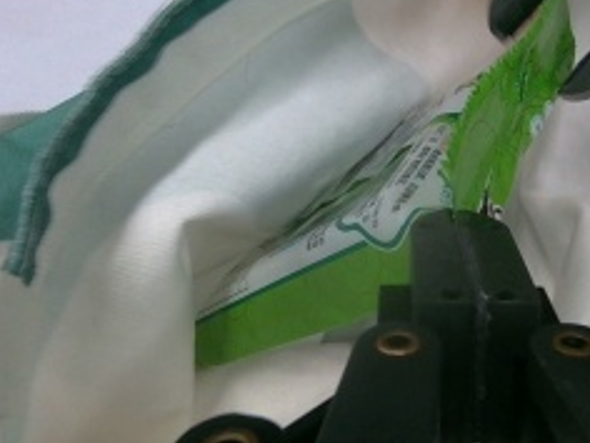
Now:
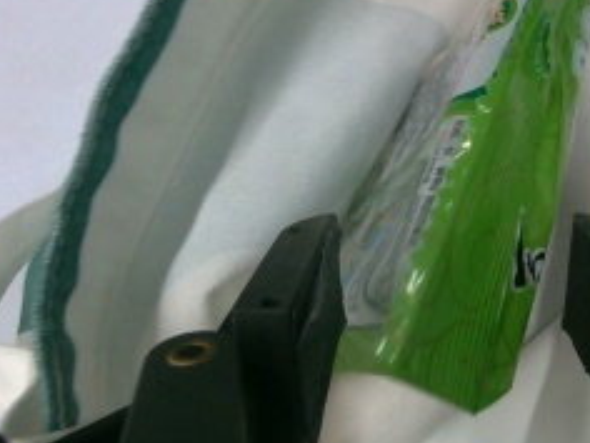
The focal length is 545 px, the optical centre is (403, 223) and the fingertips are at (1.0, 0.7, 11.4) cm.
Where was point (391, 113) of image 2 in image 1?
[374, 137]
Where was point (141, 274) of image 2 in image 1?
[120, 184]
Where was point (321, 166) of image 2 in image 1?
[311, 152]
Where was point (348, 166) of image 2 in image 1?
[332, 164]
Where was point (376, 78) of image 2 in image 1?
[371, 105]
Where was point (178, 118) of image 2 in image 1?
[209, 65]
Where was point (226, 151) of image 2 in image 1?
[230, 114]
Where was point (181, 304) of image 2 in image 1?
[156, 221]
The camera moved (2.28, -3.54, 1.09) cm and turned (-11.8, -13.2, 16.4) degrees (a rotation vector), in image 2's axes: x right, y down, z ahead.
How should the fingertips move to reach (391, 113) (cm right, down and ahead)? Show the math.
Match in image 1: (374, 137)
Lens distortion: small
Without the rotation = (374, 137) rotated by (11.8, 13.2, -16.4) degrees = (459, 10)
Parallax in y = 10 - 113 = -103 px
Pixels from centre = 10 - 223 = -213 px
Depth = (focal length · move down - pixels from centre · move ahead) / parallax = (545 · (-3.54) - (-213) · 1.09) / (-103) = (-1929.3 - (-232.17)) / (-103) = -1697.13 / (-103) = 16.5 cm
Right of the camera = (x - centre x) · depth / focal length = (391 - 403) · 16.5 / 545 = -0.4 cm
Down from the camera = (y - centre y) · depth / focal length = (113 - 223) · 16.5 / 545 = -3.3 cm
Offset = (right, down, depth) - fingertips = (-0.4, -3.3, 16.5) - (1.0, 0.7, 11.4) = (-1.4, -4.0, 5.1) cm
Between the fingers? no
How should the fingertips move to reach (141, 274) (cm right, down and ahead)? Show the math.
Match in image 1: (120, 184)
Lens distortion: small
Without the rotation = (120, 184) rotated by (11.8, 13.2, -16.4) degrees = (245, 138)
Parallax in y = 138 - 274 = -136 px
Pixels from centre = 138 - 223 = -85 px
Depth = (focal length · move down - pixels from centre · move ahead) / parallax = (545 · (-3.54) - (-85) · 1.09) / (-136) = (-1929.3 - (-92.65)) / (-136) = -1836.65 / (-136) = 13.5 cm
Right of the camera = (x - centre x) · depth / focal length = (141 - 403) · 13.5 / 545 = -6.5 cm
Down from the camera = (y - centre y) · depth / focal length = (274 - 223) · 13.5 / 545 = 1.3 cm
Offset = (right, down, depth) - fingertips = (-6.5, 1.3, 13.5) - (1.0, 0.7, 11.4) = (-7.5, 0.6, 2.1) cm
Between the fingers? no
